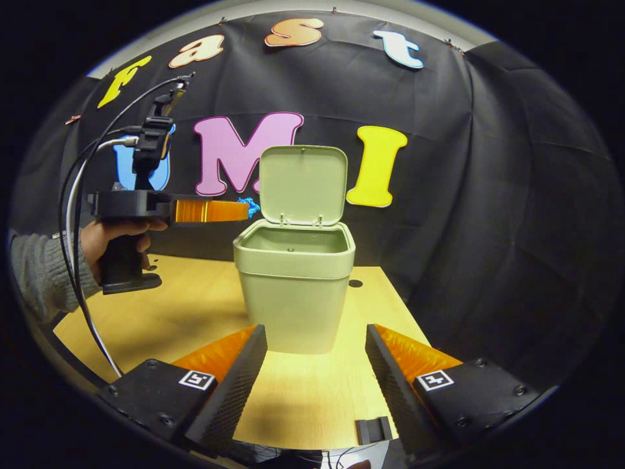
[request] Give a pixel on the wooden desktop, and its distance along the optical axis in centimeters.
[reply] (x=186, y=312), 49.2 cm
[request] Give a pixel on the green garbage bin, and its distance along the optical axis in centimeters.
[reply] (x=295, y=286), 32.4 cm
